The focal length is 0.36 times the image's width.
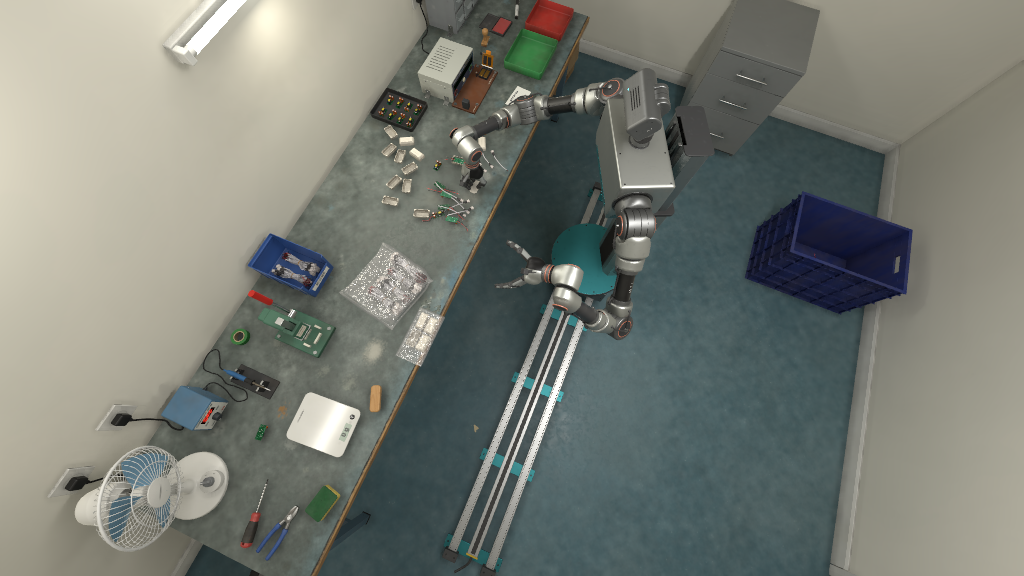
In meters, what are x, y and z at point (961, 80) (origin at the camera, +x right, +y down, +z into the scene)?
(2.570, -1.186, 2.267)

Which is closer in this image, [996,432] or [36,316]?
[36,316]

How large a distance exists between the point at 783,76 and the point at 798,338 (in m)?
1.48

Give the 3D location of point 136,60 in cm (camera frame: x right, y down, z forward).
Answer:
(-91.1, -55.2, 96.2)

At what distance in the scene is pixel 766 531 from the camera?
2.04m

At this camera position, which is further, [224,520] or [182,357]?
[182,357]

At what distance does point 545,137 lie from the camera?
9.131 feet

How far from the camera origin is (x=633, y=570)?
1973 millimetres

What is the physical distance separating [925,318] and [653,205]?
184.5cm

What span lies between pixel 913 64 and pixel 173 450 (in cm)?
407.5

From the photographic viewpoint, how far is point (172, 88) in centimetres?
106.0

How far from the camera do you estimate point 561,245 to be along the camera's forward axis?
7.379 ft

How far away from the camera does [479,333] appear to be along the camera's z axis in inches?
91.74

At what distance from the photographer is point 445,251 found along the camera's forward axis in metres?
1.67

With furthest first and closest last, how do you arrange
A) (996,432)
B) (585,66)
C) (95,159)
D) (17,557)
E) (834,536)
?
1. (585,66)
2. (834,536)
3. (996,432)
4. (17,557)
5. (95,159)

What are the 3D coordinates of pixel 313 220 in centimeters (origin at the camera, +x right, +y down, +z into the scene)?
(-84.9, -28.9, 169.6)

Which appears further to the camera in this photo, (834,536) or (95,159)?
(834,536)

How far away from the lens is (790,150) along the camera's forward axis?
280.2cm

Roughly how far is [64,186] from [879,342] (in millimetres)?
3448

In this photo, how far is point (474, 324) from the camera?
2347 mm

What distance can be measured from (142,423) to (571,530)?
1875mm

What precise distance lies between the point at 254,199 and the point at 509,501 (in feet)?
5.89

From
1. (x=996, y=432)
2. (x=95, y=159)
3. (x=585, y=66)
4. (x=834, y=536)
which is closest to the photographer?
(x=95, y=159)
